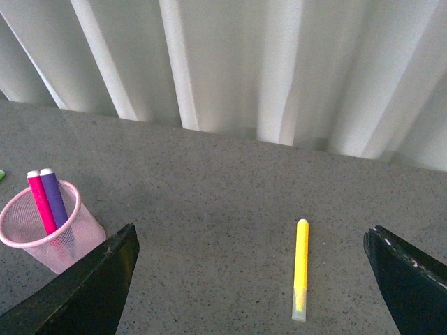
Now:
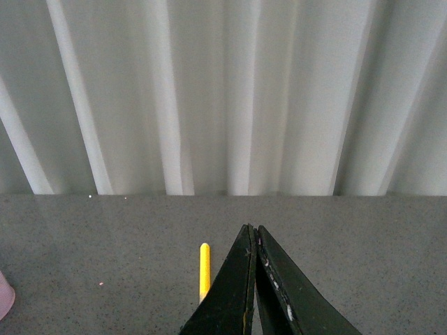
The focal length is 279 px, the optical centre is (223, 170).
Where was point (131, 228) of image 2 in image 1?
[218, 179]
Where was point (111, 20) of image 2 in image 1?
out of view
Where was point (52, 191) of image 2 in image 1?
[136, 118]
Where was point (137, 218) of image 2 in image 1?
[225, 167]
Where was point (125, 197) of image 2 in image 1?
[212, 136]
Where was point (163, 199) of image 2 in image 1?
[254, 147]
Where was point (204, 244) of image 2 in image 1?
[302, 221]
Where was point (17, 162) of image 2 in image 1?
[102, 81]
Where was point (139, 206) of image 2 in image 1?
[227, 151]
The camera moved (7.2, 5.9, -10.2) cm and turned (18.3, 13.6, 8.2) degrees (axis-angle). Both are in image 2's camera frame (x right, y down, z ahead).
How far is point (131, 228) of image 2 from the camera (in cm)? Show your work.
Match in image 1: (218, 179)
Lens distortion: small
Corrected for the turn = (218, 179) rotated by (-18.3, -13.6, -8.2) degrees = (156, 280)
Shift in y = 280 - 228 = 52 px
Pixels from centre = 280 - 170 = 110 px
Depth = (focal length · move down - pixels from centre · move ahead) / shift = (279 · 5.9 - 110 · (-10.2)) / 52 = (1646.1 - (-1122)) / 52 = 2768.1 / 52 = 53.2 cm
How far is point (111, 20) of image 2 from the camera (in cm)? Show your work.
Match in image 1: out of view, so can't triangulate
Depth by eye ≈ 46.8 cm
